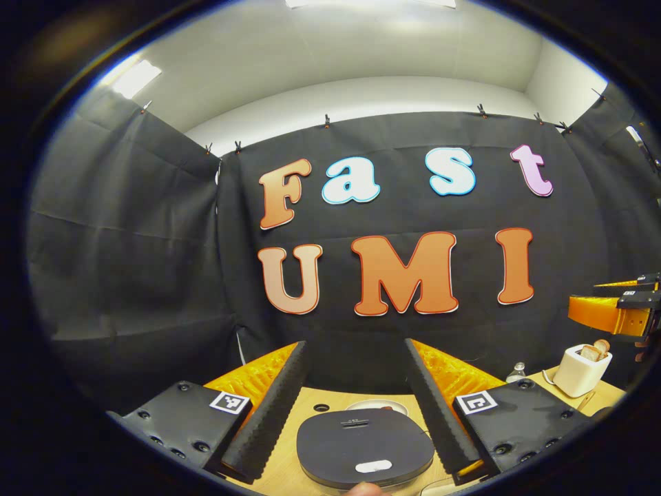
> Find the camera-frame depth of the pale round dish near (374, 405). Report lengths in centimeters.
56.0
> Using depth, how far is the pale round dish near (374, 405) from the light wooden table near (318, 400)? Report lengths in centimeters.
22.2
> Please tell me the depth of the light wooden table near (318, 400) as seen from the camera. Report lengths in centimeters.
64.9
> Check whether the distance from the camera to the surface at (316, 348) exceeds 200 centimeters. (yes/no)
no
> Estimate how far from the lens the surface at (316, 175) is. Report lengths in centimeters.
89.1
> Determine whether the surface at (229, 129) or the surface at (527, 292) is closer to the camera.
surface at (527, 292)
